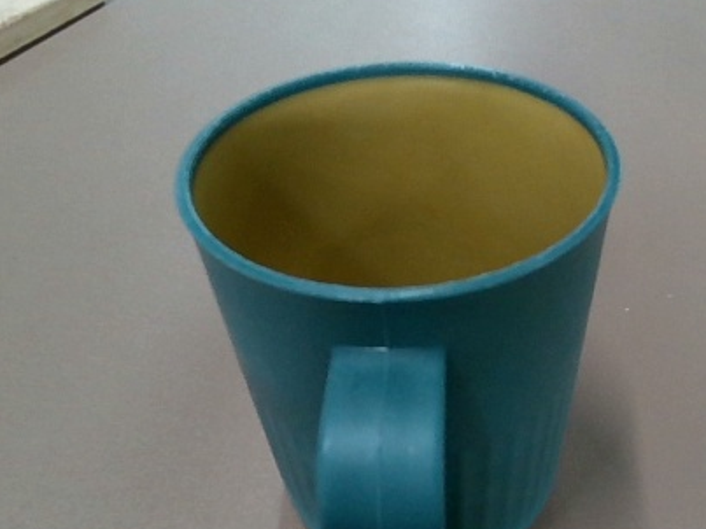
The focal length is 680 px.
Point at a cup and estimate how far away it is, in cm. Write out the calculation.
Position in the image: (398, 218)
Opposite edges: (355, 68), (529, 525)
Span in pixels = √((529 − 355)² + (525 − 68)²) = 489 px
True span ≈ 10.9 cm
Depth = focal length × true span / span in pixels = 680 × 10.9 / 489 = 15.2 cm
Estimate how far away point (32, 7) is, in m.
0.381
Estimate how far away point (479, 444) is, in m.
0.124
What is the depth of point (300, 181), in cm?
14.9
